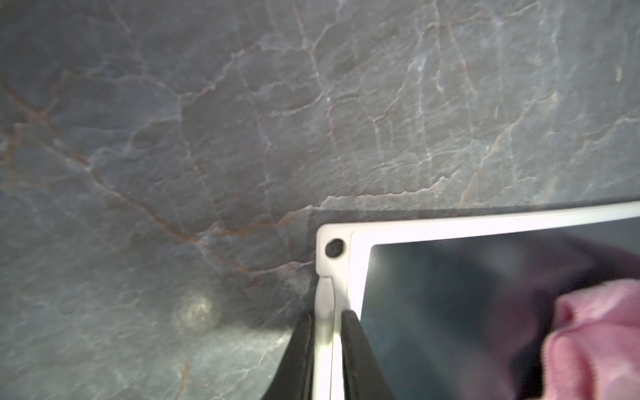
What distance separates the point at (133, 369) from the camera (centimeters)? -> 8
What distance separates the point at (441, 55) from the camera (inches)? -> 3
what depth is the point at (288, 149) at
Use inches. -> 3
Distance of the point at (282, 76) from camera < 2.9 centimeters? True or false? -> false
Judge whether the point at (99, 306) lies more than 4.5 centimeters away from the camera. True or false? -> true
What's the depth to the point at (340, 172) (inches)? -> 3
